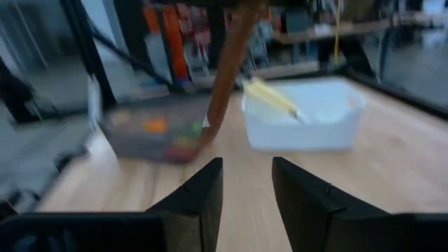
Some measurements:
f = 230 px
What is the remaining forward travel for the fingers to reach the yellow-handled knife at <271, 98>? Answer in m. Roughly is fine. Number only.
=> 0.34
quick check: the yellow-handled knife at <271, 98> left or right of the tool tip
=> right
